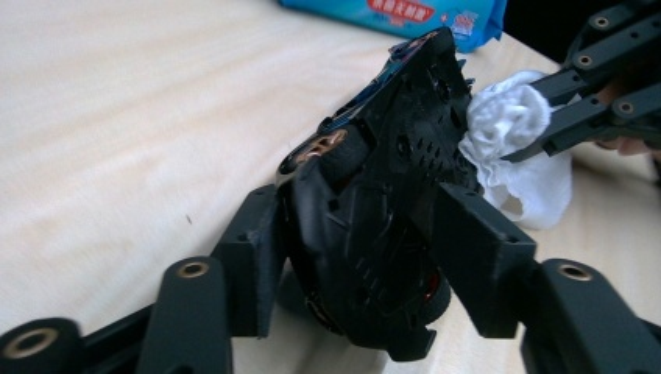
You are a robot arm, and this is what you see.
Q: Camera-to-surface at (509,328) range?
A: 72 millimeters
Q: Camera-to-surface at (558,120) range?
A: 135 millimeters
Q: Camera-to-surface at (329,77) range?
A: 209 millimeters
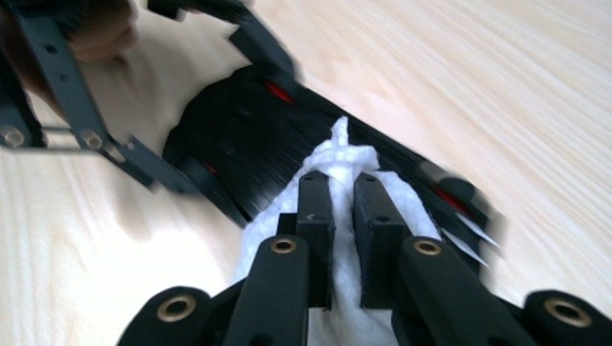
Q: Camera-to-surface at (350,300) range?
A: 78 millimeters
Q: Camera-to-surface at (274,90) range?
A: 150 millimeters
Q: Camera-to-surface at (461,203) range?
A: 100 millimeters
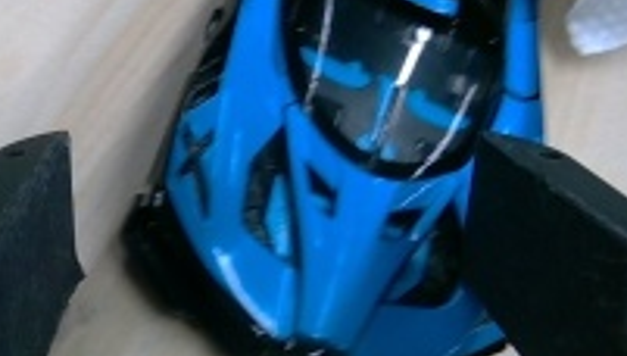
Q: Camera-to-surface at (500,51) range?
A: 129 millimeters
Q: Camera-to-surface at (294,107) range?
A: 114 millimeters
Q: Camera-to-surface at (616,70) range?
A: 189 millimeters
